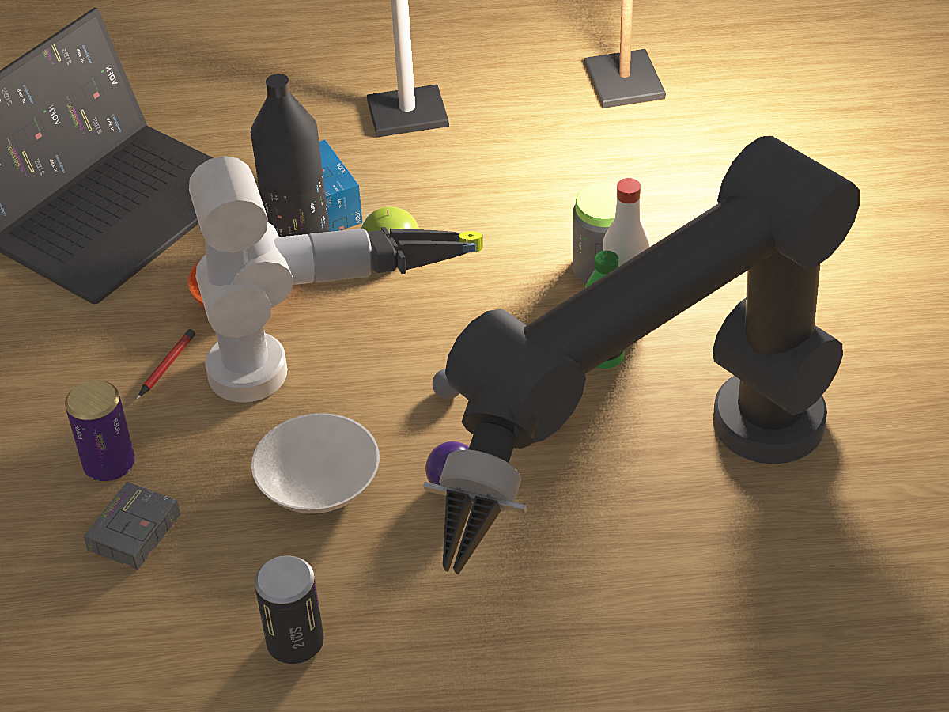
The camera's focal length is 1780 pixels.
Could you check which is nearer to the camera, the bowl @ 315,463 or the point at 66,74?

the bowl @ 315,463

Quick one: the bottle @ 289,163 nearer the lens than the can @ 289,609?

no

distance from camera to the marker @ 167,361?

around 2.36 m

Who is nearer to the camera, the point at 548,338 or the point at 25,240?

the point at 548,338

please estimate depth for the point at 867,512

around 2.15 m

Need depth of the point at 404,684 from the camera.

around 2.00 m

